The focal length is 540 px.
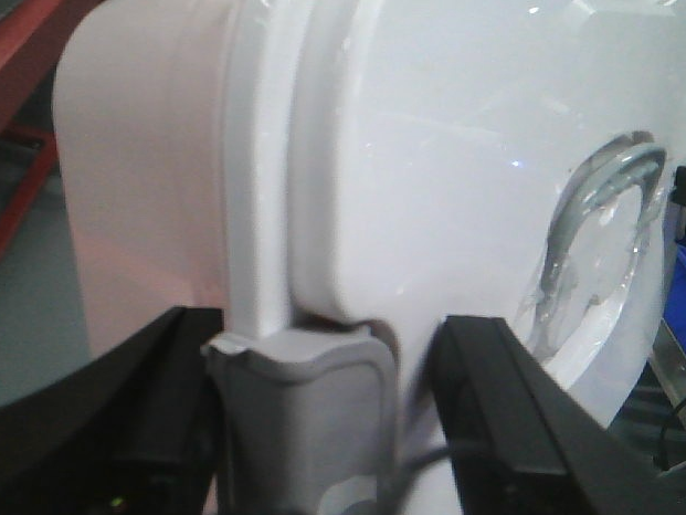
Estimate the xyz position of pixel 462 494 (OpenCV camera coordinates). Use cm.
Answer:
(2.0, 3.9, 9.4)

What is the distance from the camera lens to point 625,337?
11.67 inches

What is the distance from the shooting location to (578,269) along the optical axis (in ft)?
0.58

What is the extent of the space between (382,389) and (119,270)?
6.7 cm

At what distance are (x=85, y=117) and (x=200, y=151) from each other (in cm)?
3.6

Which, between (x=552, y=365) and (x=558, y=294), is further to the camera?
(x=552, y=365)

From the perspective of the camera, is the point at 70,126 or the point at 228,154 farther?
the point at 70,126

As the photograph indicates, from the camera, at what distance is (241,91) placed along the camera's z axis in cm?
7.9

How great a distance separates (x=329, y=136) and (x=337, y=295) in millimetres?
26

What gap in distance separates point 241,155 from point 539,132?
0.247 ft

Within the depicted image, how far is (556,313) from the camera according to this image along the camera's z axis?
179 mm

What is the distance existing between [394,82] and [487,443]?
5.5 centimetres

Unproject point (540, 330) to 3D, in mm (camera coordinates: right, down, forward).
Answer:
(64, 24, 180)

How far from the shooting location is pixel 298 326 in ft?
0.31

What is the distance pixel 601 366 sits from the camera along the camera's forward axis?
0.943 feet

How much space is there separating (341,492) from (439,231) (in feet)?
0.17

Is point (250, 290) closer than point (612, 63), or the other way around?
point (250, 290)

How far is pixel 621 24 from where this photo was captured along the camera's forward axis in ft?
0.45

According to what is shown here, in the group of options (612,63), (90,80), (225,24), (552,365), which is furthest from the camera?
(552,365)

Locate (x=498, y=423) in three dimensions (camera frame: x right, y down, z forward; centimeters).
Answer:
(2.2, 2.4, 8.1)

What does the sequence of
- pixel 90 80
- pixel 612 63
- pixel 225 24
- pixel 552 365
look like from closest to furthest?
1. pixel 225 24
2. pixel 90 80
3. pixel 612 63
4. pixel 552 365

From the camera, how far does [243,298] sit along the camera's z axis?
92 millimetres

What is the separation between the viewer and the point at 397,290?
100mm
